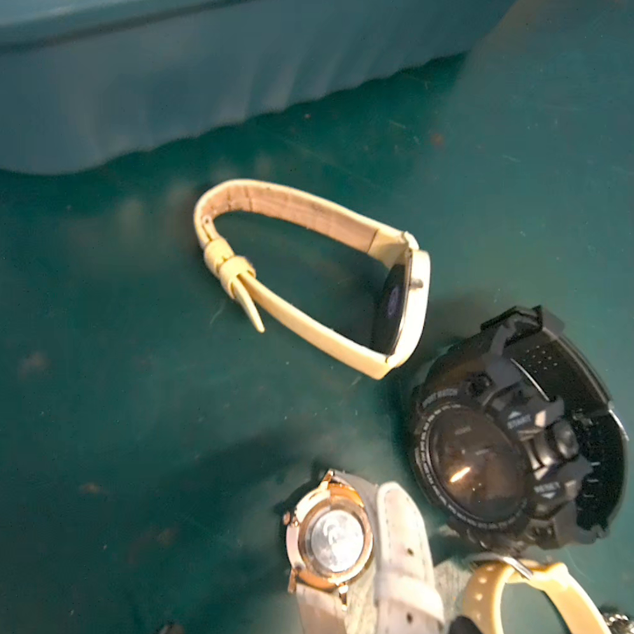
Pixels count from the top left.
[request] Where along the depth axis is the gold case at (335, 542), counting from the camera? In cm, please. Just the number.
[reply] 14
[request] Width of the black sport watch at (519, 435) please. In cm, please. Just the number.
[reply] 6
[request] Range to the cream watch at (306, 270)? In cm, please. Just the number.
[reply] 15
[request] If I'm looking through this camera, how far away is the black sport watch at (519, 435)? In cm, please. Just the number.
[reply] 12
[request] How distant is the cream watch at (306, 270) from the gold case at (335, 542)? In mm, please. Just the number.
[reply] 86
